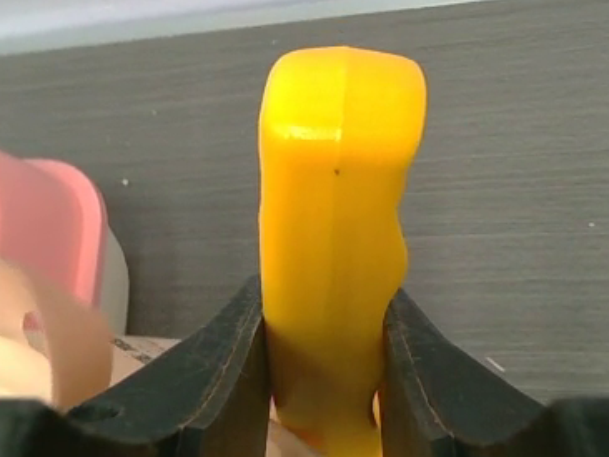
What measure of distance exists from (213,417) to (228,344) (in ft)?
0.091

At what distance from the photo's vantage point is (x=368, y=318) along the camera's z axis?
4.14 inches

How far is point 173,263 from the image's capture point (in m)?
0.475

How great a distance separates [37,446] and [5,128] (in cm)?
62.1

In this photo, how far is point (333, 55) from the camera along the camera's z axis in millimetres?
85

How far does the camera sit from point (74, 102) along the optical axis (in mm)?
583

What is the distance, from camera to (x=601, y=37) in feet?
1.456

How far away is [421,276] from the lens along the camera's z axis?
1.349 ft

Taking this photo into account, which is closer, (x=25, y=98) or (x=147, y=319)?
(x=147, y=319)

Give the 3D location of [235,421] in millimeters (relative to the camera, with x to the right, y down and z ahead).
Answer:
(-10, 27, 92)

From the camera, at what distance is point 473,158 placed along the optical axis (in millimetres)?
435

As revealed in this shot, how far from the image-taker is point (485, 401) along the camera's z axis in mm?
80

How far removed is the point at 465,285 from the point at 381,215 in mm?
324

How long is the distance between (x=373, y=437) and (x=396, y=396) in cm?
2.9

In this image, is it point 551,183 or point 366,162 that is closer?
point 366,162

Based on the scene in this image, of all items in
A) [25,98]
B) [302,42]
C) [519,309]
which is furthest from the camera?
[25,98]

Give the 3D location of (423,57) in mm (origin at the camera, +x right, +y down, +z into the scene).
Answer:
(90, -129, 484)

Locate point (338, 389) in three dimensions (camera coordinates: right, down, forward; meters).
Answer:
(0.006, 0.029, 0.116)

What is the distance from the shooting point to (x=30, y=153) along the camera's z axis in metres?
0.571

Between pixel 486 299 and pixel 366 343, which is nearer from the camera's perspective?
pixel 366 343

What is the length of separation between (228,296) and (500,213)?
0.619ft

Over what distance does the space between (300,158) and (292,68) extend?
1.2 centimetres

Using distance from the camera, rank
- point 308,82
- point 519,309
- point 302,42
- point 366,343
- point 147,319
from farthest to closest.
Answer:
point 302,42 → point 147,319 → point 519,309 → point 366,343 → point 308,82
